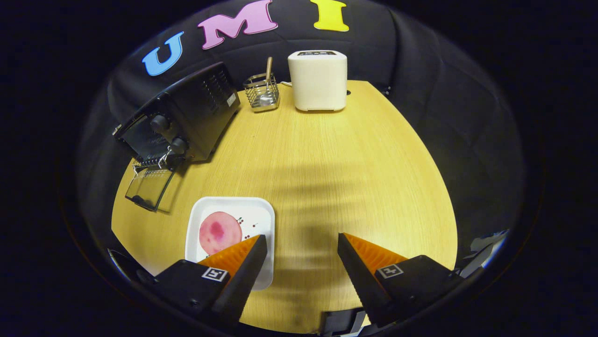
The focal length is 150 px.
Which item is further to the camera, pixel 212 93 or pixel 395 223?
pixel 212 93

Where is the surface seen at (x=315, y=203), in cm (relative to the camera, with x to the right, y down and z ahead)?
(1.7, 4.7, 21.0)

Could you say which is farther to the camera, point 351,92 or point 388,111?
point 351,92

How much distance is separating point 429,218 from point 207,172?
0.414m

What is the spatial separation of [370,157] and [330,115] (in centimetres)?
15.5

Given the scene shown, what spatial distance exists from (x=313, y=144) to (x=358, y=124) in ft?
0.390

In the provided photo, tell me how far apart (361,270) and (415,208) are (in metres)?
0.169

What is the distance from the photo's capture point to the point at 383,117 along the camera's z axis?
12.09 inches

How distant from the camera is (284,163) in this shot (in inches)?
10.16

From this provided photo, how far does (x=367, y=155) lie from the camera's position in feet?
0.811

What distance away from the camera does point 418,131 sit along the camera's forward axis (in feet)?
2.035

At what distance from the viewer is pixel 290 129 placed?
0.309 m

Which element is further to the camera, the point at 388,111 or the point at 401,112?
the point at 401,112

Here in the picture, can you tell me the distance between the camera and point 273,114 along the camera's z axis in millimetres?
354

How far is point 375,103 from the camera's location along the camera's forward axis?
1.135 ft

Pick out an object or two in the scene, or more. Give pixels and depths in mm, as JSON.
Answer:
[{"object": "worktop", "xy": [327, 164], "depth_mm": 246}, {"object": "pink round food", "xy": [219, 232], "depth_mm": 197}]

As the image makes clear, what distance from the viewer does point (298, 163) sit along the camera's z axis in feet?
0.834

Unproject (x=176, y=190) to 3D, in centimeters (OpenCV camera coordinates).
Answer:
(-28.7, 4.1, 25.9)
